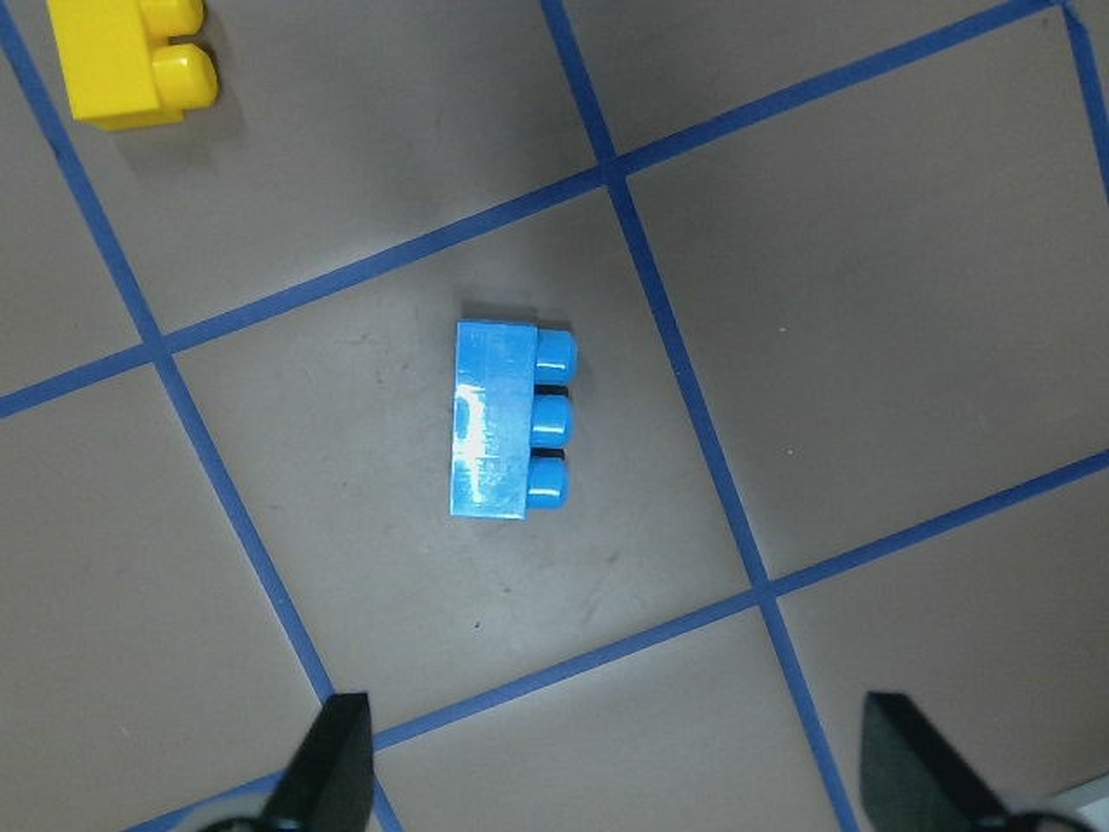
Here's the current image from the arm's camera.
**Question:** how wide would u say the block seen at (510,420) is
A rough figure will do.
**Answer:** 6 cm

**Question:** How long is the block seen at (510,420), measured along its longest visible side? A rough figure will do.
**Answer:** 9 cm

**Question:** What's the z-distance of the block seen at (510,420) from the camera? A rough figure will do.
**Answer:** 38 cm

